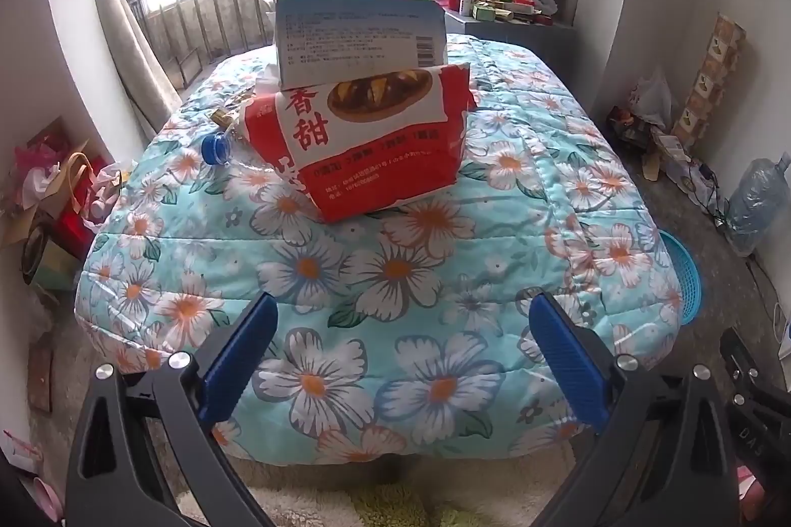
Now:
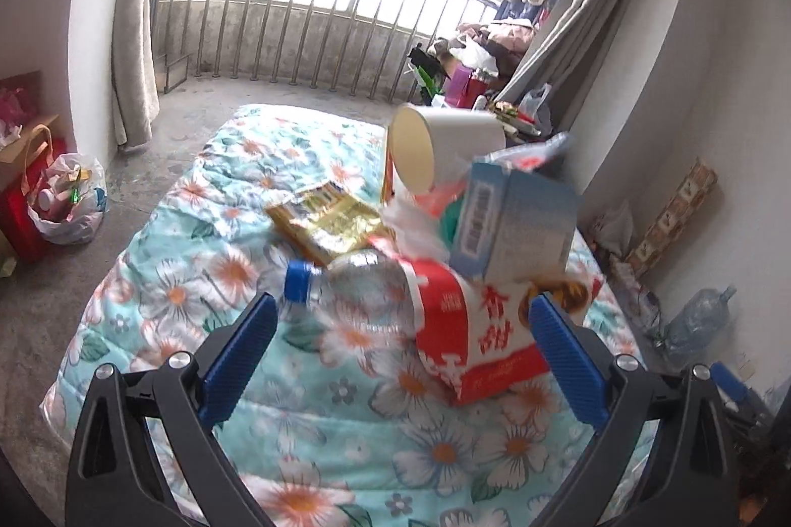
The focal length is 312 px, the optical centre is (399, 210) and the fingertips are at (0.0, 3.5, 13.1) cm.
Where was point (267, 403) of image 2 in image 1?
[185, 236]
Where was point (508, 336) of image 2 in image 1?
[325, 128]
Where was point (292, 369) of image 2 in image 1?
[204, 208]
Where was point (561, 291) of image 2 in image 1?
[384, 78]
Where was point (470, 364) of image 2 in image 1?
[300, 163]
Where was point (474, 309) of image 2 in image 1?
[282, 109]
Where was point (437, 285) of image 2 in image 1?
[258, 102]
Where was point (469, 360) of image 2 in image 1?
[296, 159]
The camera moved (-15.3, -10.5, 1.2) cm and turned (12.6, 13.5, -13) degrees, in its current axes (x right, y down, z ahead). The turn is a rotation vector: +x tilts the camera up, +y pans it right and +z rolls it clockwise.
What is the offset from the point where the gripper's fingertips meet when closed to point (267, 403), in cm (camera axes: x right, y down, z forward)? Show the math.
In image 1: (185, 236)
Lens distortion: too large to triangulate
Depth by eye ~ 15.7 cm
Right of the camera ~ -8.4 cm
Down from the camera ~ 12.3 cm
Offset = (right, down, depth) - fingertips = (-8.4, 12.3, 15.7) - (0.0, 3.5, 13.1) = (-8.4, 8.8, 2.6) cm
If I closed now, would that point be between the fingertips? no
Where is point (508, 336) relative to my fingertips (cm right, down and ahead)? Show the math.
In image 1: (325, 128)
Lens distortion: significant, but it mostly cancels in the depth
Without the rotation = (325, 128) rotated by (-12.6, -13.5, 13) degrees = (261, 171)
Shift in x = 261 - 508 = -247 px
Pixels from centre = 261 - 399 = -138 px
Depth = (focal length * move right - pixels from centre * move ahead) / shift = (312 * (-15.3) - (-138) * 1.2) / (-247) = (-4773.6 - (-165.6)) / (-247) = -4608 / (-247) = 18.7 cm
Right of the camera ~ 7.3 cm
Down from the camera ~ 8.3 cm
Offset = (right, down, depth) - fingertips = (7.3, 8.3, 18.7) - (0.0, 3.5, 13.1) = (7.3, 4.8, 5.6) cm
If I closed now, would that point be between the fingertips? no
